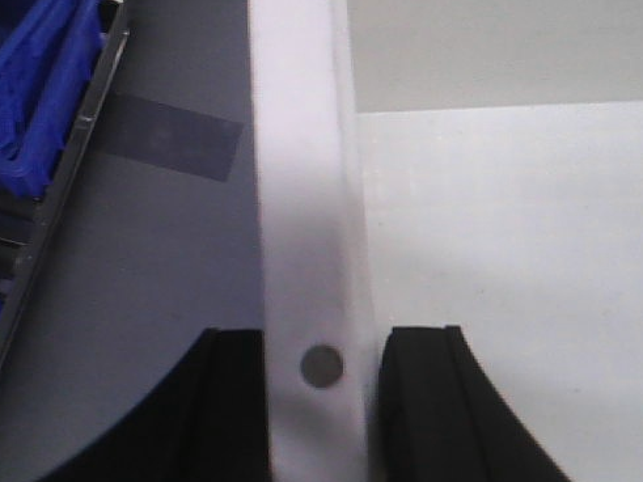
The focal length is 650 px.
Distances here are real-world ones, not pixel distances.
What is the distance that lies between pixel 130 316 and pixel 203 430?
1.134 m

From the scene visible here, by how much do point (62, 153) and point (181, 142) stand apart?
0.293 meters

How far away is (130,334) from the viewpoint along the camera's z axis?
116.7cm

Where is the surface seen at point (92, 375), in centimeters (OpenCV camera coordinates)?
(-39.1, 22.8, 113.3)

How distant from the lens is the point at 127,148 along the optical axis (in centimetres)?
126.5

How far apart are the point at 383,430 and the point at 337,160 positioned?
0.138 ft

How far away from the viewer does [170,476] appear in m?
0.076

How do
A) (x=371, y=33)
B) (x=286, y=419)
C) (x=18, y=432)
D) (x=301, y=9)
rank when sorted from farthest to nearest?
(x=18, y=432)
(x=371, y=33)
(x=301, y=9)
(x=286, y=419)

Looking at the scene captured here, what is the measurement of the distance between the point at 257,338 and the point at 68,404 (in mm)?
1114

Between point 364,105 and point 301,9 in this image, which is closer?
point 301,9

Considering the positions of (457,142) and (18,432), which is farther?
(18,432)

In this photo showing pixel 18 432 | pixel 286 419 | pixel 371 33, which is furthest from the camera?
pixel 18 432

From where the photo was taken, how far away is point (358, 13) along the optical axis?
256 millimetres

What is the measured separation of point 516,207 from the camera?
1.057 feet

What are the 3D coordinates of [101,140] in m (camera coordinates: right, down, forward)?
(-0.427, -0.195, 1.264)

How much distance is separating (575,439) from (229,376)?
0.249 metres

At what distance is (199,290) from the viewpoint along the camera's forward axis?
1228 mm

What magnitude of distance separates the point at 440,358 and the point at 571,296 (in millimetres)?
236

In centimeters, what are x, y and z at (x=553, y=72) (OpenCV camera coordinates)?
(11.0, -8.0, 30.3)

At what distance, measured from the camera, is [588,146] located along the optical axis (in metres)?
0.328

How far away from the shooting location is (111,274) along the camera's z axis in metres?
1.181

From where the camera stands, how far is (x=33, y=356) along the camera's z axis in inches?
44.34
